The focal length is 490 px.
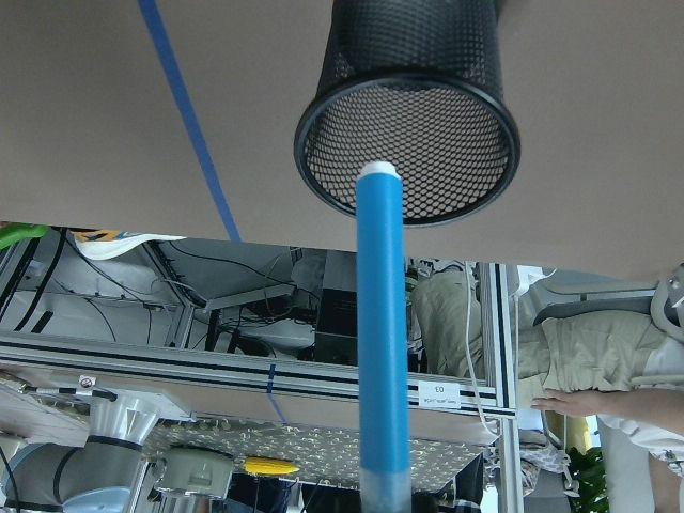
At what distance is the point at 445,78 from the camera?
16.7 centimetres

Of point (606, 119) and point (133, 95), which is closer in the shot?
point (606, 119)

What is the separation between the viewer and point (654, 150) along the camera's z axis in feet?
1.01

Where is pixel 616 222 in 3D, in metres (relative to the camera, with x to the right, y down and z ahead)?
(0.206, -0.024, 0.369)

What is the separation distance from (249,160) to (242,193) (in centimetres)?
4.1

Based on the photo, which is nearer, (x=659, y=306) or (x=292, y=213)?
(x=292, y=213)

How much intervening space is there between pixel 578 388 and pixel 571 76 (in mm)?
1230

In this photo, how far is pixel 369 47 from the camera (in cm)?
18.3

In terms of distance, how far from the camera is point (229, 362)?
1011mm

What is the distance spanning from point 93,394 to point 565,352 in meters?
1.16

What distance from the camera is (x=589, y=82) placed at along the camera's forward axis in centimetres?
27.2

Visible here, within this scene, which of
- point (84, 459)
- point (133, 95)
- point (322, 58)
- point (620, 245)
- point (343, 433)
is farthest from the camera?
point (343, 433)

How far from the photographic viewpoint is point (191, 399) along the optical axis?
1.09 m

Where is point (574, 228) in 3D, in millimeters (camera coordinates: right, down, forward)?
(180, -21, 382)

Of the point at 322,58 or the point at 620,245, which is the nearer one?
the point at 322,58

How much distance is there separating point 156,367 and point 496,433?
0.70 m

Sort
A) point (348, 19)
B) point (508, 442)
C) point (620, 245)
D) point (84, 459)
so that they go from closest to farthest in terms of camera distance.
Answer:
point (348, 19), point (620, 245), point (508, 442), point (84, 459)

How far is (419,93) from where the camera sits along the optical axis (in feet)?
0.85

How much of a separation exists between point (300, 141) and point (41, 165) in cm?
29.4

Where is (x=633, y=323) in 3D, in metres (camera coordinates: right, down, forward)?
(0.755, 0.178, 1.277)

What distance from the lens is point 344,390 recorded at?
3.215 feet

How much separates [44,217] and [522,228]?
1.388ft

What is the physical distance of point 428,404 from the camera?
0.97 m
